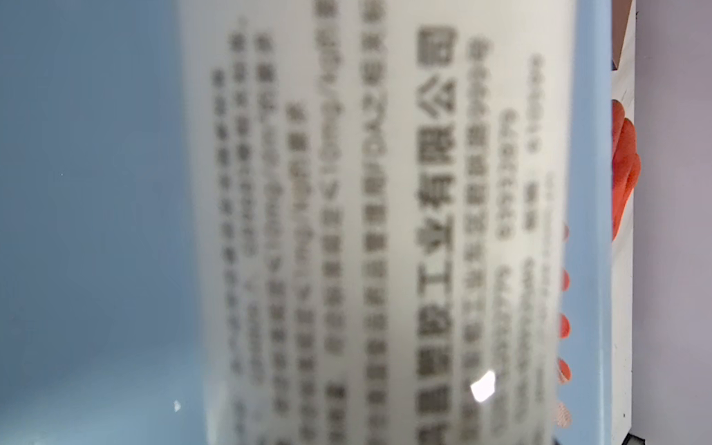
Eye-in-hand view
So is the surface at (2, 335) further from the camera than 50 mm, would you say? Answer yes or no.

yes

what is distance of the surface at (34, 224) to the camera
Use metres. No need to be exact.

approximately 0.11 m

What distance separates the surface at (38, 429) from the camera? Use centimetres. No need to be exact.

approximately 12 cm

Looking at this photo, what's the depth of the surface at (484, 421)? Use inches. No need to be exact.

approximately 2 in

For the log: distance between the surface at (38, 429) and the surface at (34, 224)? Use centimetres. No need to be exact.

approximately 4 cm

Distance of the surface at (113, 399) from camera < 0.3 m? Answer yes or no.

yes

